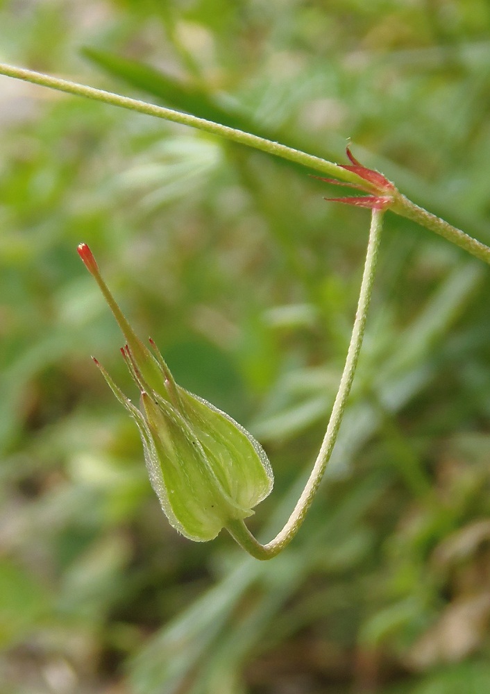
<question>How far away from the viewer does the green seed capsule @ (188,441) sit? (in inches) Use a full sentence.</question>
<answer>By my estimate, the green seed capsule @ (188,441) is 2.9 inches from the camera.</answer>
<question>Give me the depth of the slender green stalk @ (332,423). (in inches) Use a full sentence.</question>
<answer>From the viewpoint of this photo, the slender green stalk @ (332,423) is 2.8 inches away.</answer>
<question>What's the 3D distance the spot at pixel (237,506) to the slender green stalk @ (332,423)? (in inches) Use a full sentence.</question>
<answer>The distance of the spot at pixel (237,506) from the slender green stalk @ (332,423) is about 0.3 inches.</answer>
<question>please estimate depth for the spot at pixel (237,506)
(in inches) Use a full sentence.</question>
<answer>The spot at pixel (237,506) has a depth from the camera of 2.9 inches.</answer>
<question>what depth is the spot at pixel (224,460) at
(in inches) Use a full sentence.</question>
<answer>The distance from the camera to the spot at pixel (224,460) is 2.9 inches.</answer>
